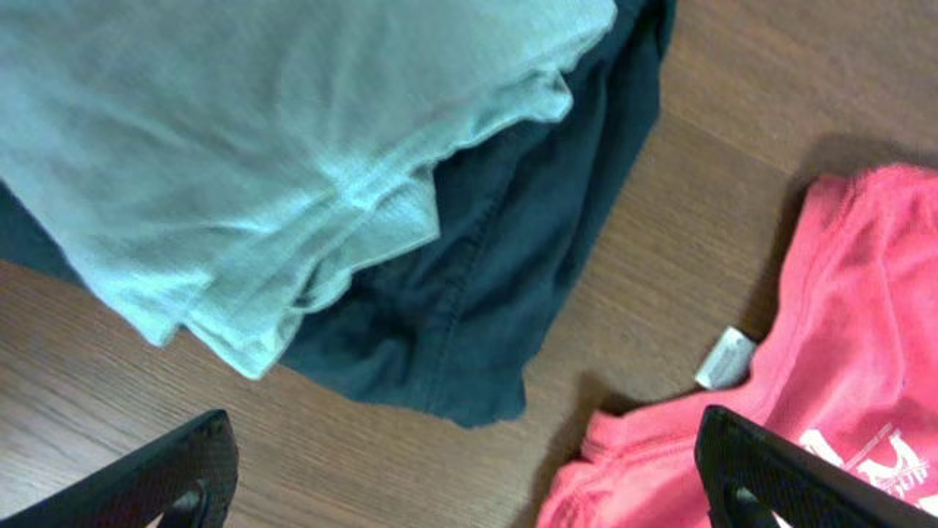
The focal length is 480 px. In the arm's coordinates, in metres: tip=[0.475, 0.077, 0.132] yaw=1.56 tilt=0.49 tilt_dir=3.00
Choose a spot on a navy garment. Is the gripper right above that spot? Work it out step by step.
Navy garment: at (425, 342)
Spot straight below the gripper: (450, 356)
Offset right in the picture ≈ -0.010 m
Offset up in the picture ≈ 0.005 m
Picture right, in the arm's axes = (cos(yaw), sin(yaw)) = (cos(1.56), sin(1.56)) = (0.011, 1.000)
Picture up, in the arm's axes = (-sin(yaw), cos(yaw)) = (-1.000, 0.011)
Move = offset right · picture right + offset up · picture up = -0.010 · (0.011, 1.000) + 0.005 · (-1.000, 0.011) = (-0.005, -0.010) m
New position = tip + move = (0.475, 0.077) + (-0.005, -0.010) = (0.470, 0.067) m
Distance to move = √((-0.005)² + (-0.010)²) = 0.011 m
Lined up (within 0.02 m)? 0.011 < 0.02, so yes
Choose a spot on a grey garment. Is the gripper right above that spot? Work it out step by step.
Grey garment: at (229, 131)
Spot straight below the gripper: (450, 356)
Offset right in the picture ≈ -0.069 m
Offset up in the picture ≈ 0.073 m
Picture right, in the arm's axes = (cos(yaw), sin(yaw)) = (cos(1.56), sin(1.56)) = (0.011, 1.000)
Picture up, in the arm's axes = (-sin(yaw), cos(yaw)) = (-1.000, 0.011)
Move = offset right · picture right + offset up · picture up = -0.069 · (0.011, 1.000) + 0.073 · (-1.000, 0.011) = (-0.074, -0.068) m
New position = tip + move = (0.475, 0.077) + (-0.074, -0.068) = (0.401, 0.009) m
Distance to move = √((-0.074)² + (-0.068)²) = 0.100 m
Lined up (within 0.02 m)? 0.100 ≥ 0.02, so no
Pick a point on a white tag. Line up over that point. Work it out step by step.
White tag: at (724, 368)
Spot straight below the gripper: (450, 356)
Offset right in the picture ≈ 0.143 m
Offset up in the picture ≈ -0.013 m
Picture right, in the arm's axes = (cos(yaw), sin(yaw)) = (cos(1.56), sin(1.56)) = (0.011, 1.000)
Picture up, in the arm's axes = (-sin(yaw), cos(yaw)) = (-1.000, 0.011)
Move = offset right · picture right + offset up · picture up = 0.143 · (0.011, 1.000) + (-0.013) · (-1.000, 0.011) = (0.015, 0.143) m
New position = tip + move = (0.475, 0.077) + (0.015, 0.143) = (0.490, 0.220) m
Distance to move = √(0.015² + 0.143²) = 0.144 m
Lined up to begin with (within 0.02 m)? 0.144 ≥ 0.02, so no
